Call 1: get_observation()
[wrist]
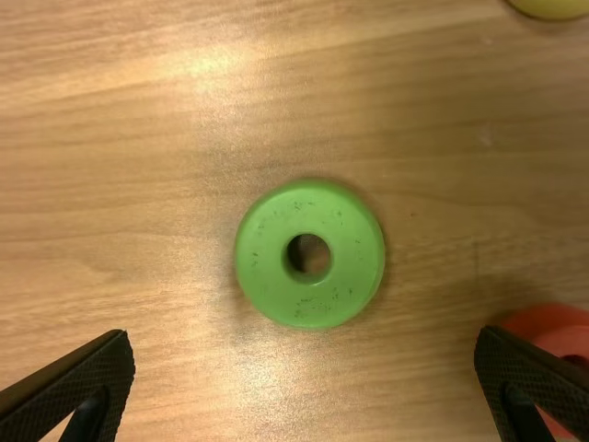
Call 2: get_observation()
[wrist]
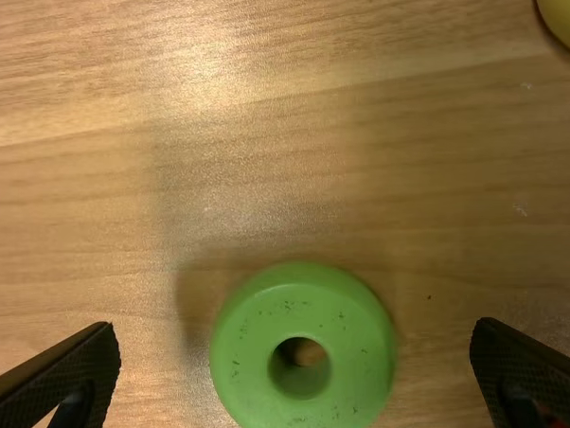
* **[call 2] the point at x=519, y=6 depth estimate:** 103 mm
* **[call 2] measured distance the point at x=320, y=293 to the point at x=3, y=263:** 110 mm
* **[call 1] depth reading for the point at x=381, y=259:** 121 mm
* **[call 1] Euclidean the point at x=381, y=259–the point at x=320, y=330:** 41 mm
